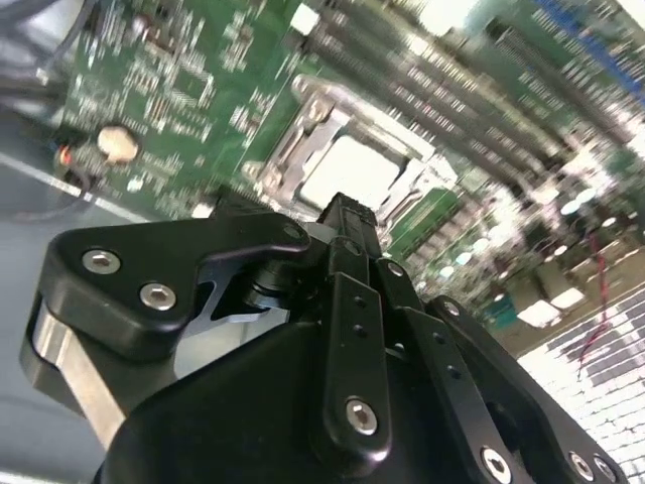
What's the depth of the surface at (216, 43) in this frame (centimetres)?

It's about 18.2 centimeters away.

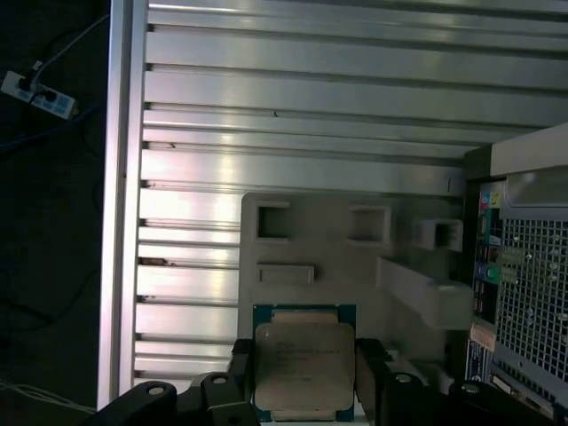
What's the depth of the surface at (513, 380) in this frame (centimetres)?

It's about 29.2 centimeters away.

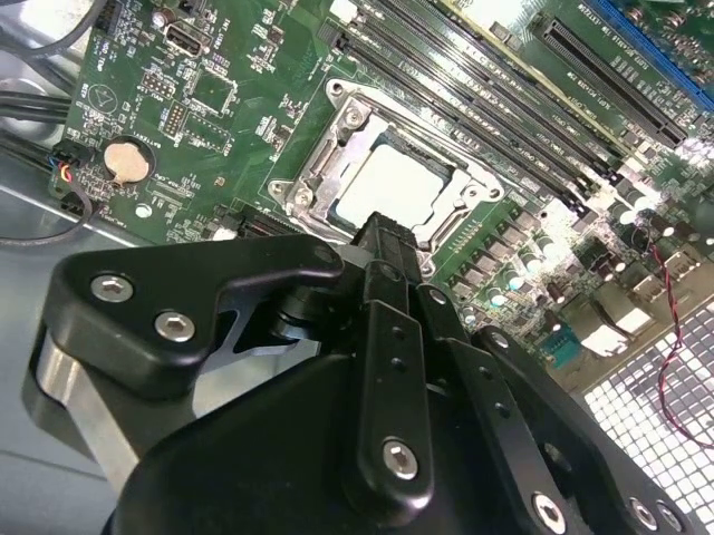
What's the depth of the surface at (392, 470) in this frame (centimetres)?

It's about 6.3 centimeters away.

